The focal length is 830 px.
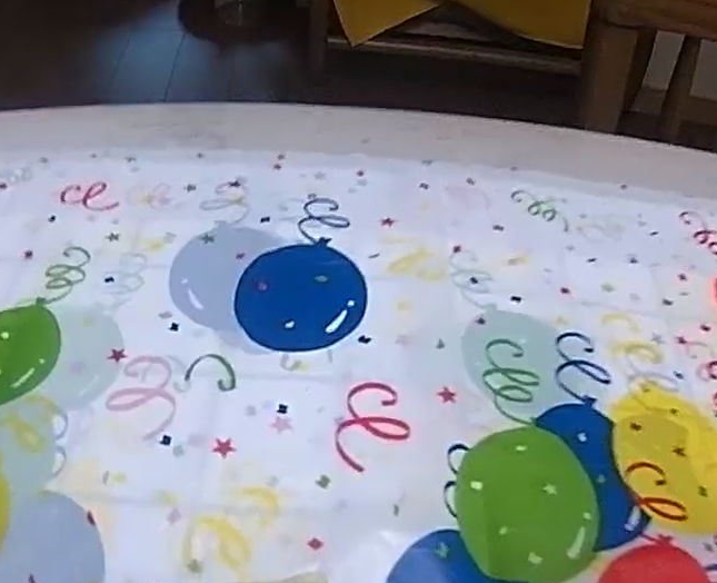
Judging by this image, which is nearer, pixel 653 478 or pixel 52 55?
pixel 653 478

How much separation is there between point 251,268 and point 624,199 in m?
0.16

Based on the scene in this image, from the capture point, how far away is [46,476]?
0.697 ft

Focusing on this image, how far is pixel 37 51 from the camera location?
6.484 feet

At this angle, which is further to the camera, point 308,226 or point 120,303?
point 308,226

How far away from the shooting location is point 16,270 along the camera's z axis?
273 mm

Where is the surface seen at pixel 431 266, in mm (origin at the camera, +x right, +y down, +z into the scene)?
(26, -9, 291)

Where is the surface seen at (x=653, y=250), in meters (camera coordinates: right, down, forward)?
(0.116, -0.020, 0.315)

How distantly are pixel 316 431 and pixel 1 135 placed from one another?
0.694 ft

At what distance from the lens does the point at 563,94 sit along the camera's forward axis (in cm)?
189.5

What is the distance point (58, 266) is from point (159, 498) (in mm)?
105

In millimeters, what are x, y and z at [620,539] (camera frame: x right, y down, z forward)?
(73, 65, 214)

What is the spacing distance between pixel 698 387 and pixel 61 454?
20.3 centimetres

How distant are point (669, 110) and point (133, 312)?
0.57m

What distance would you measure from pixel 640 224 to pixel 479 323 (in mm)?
102

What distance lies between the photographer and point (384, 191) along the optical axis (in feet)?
1.06

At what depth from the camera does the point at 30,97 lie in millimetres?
1798

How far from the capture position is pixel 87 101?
5.861 ft

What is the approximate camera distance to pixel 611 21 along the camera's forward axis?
0.61m

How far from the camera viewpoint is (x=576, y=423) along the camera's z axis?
0.24 meters

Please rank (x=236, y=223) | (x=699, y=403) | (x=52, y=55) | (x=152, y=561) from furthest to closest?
1. (x=52, y=55)
2. (x=236, y=223)
3. (x=699, y=403)
4. (x=152, y=561)

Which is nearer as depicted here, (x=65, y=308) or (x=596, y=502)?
(x=596, y=502)

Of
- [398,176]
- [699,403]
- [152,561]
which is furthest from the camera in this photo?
[398,176]
